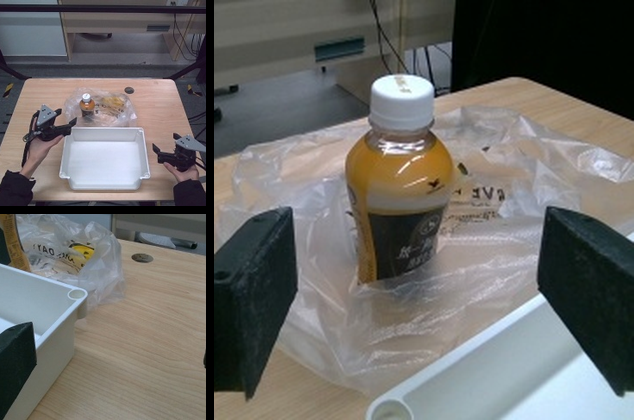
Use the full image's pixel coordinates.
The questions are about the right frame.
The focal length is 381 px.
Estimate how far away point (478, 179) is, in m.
0.358
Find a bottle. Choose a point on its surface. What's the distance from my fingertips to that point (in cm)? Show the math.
Where the fingertips would meet: pixel (411, 235), depth ≈ 11.4 cm
Bottle: pixel (402, 191), depth ≈ 18.3 cm
Forward = object depth − fingertip depth = 18.3 − 11.4 = 6.9 cm
Right of the fingertips ≈ 0.2 cm
Down from the fingertips ≈ -1.6 cm
Distance = √(forward² + right² + down²) = √(6.9² + 0.2² + (-1.6)²) = 7.1 cm
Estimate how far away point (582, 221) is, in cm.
9.1
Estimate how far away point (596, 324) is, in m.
0.079
